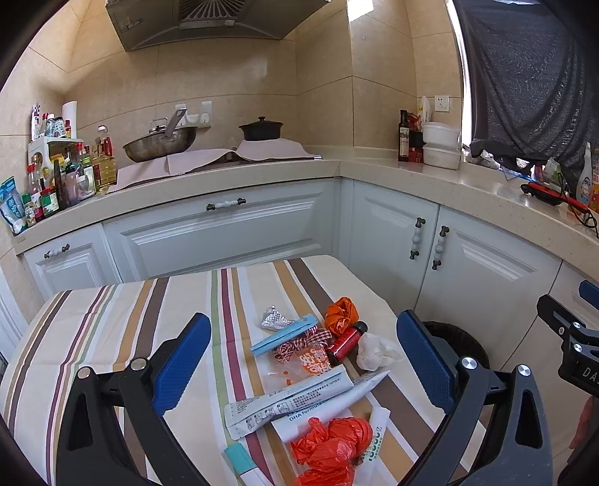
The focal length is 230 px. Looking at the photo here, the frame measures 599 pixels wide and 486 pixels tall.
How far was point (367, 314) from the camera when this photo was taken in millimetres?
326

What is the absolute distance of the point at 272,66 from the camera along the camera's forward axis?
0.948m

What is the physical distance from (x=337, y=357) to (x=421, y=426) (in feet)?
0.417

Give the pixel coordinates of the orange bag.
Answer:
[330, 449]

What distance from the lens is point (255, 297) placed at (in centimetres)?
37.1

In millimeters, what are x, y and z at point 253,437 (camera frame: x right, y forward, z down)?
(-47, 163, 179)

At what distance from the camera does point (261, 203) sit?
0.694 m

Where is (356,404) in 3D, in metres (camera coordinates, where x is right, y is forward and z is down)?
(0.056, 0.196, 0.160)

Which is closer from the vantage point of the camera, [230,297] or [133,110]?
[230,297]

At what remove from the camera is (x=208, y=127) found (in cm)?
95.8

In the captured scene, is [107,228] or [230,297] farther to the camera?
[107,228]

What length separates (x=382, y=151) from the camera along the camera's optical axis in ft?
2.956

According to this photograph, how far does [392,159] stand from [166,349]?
1055 mm

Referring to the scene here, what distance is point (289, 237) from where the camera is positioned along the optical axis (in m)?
0.798

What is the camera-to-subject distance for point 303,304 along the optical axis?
353 mm

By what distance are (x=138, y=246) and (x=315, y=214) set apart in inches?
23.61

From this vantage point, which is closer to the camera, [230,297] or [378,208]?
[230,297]

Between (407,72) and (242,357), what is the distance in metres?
1.313
